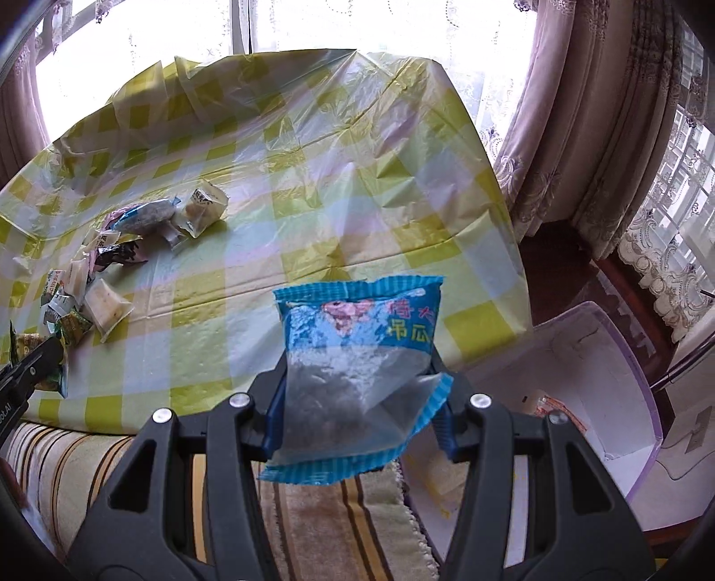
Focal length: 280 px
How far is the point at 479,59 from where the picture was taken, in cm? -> Approx. 64.3 centimetres.
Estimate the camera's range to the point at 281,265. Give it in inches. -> Approx. 9.6 inches.
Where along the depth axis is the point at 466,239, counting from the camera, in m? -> Approx. 0.256 metres.
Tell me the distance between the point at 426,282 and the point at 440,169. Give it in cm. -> Approx. 21.0 centimetres.
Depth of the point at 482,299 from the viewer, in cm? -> Approx. 22.8 centimetres.
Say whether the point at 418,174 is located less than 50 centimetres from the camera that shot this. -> Yes.
